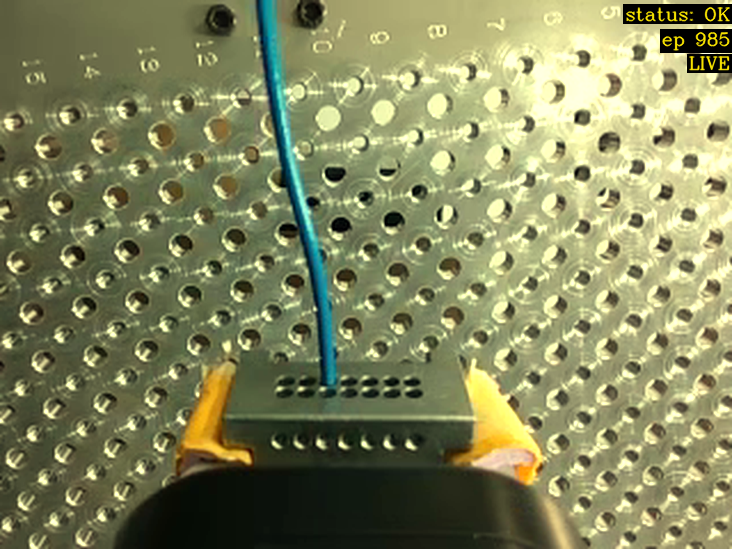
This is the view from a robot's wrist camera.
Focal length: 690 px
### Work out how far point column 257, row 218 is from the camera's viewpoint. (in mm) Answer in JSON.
{"estimate_mm": 255}

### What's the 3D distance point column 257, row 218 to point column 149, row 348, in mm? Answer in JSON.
{"estimate_mm": 69}

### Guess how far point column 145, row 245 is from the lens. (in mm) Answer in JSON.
{"estimate_mm": 255}

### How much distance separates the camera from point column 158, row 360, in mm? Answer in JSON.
{"estimate_mm": 267}

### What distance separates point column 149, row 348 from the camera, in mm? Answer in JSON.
{"estimate_mm": 269}

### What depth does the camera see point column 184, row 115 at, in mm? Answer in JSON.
{"estimate_mm": 244}

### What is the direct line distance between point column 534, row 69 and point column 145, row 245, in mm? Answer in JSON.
{"estimate_mm": 154}

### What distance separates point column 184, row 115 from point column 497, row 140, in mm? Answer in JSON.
{"estimate_mm": 113}

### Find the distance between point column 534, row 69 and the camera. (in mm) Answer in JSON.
{"estimate_mm": 248}

